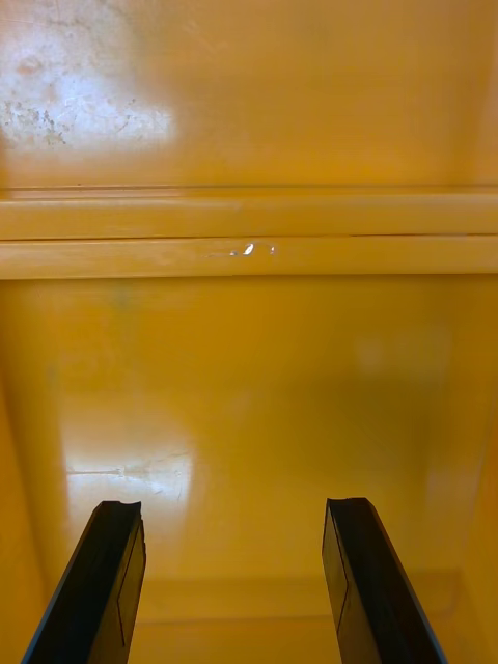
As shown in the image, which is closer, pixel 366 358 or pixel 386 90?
pixel 386 90

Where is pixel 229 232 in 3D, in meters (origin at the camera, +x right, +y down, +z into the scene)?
(-0.004, -0.034, 0.156)

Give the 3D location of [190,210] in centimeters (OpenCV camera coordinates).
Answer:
(-1.8, -4.2, 15.3)

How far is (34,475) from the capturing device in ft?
0.863

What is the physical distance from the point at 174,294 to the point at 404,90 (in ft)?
0.514

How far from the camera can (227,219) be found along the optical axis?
6.06 inches

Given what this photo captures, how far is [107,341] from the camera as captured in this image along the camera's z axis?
23.7 cm

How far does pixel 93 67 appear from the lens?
0.196 meters

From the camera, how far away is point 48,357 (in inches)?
9.41

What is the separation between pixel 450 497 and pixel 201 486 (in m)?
0.167

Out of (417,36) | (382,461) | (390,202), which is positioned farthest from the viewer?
(382,461)

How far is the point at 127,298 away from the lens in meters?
0.229

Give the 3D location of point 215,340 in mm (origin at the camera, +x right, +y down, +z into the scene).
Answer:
(-14, 11, 237)

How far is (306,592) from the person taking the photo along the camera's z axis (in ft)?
0.964

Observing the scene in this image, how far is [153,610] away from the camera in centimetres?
29.7

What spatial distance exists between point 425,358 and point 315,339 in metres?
0.068

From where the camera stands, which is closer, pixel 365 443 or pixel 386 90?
pixel 386 90

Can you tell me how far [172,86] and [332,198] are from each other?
0.107m

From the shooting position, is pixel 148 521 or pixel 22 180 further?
pixel 148 521

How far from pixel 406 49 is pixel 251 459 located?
24.1cm

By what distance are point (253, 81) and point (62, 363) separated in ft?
0.609

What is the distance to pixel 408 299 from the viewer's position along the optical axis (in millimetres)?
232

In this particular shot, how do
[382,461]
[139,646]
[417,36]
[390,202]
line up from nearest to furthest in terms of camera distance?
1. [390,202]
2. [417,36]
3. [382,461]
4. [139,646]
